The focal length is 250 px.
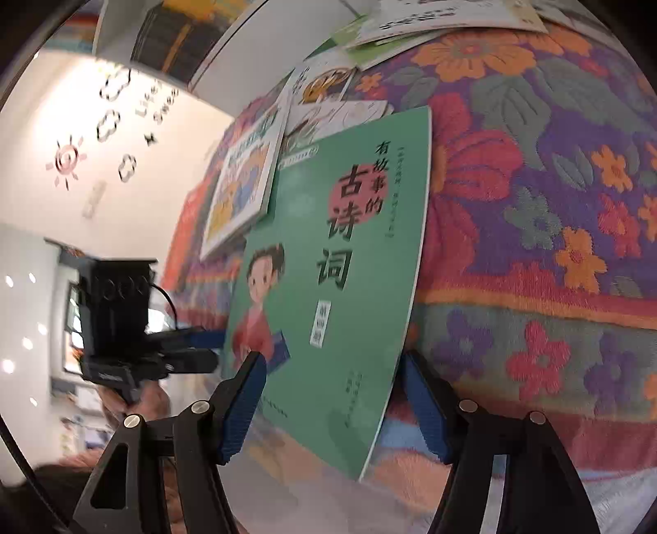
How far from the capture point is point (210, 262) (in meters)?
0.303

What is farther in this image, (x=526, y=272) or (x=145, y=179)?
(x=145, y=179)

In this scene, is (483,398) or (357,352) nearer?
(483,398)

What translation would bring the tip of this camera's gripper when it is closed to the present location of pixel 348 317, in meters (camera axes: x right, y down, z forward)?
(0.008, -0.022, 0.010)

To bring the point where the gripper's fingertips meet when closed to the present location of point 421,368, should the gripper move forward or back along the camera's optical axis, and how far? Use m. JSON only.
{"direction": "back", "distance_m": 0.034}

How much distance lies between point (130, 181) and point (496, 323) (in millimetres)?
1882

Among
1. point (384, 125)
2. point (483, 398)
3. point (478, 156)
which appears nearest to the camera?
point (483, 398)

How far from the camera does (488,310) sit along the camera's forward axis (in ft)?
0.302

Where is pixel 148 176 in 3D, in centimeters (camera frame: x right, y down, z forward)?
(-121.6, -75.7, 122.5)

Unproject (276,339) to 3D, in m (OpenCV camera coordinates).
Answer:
(-0.040, 0.035, 0.175)

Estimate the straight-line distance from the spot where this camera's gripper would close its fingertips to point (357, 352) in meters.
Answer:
0.013

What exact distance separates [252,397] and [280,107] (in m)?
0.335

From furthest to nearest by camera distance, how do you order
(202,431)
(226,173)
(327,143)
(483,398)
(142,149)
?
(142,149) → (226,173) → (327,143) → (483,398) → (202,431)

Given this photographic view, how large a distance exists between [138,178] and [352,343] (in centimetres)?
182.1

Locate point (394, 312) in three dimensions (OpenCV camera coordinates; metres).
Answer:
(0.031, 0.011, 0.121)

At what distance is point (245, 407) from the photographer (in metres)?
0.086

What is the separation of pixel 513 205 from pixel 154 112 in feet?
6.878

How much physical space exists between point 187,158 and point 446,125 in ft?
6.117

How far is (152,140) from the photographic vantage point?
3.882ft

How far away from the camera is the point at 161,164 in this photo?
1272 millimetres

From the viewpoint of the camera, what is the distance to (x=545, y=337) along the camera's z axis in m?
0.073

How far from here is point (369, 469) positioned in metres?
0.110

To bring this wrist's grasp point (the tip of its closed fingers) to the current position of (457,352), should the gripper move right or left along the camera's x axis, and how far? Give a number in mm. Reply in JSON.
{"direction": "right", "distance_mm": 53}

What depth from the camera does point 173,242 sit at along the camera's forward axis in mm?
454

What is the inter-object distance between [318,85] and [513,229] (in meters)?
0.288

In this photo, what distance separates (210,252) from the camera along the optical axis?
288 millimetres

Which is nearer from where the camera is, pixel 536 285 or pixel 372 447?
pixel 536 285
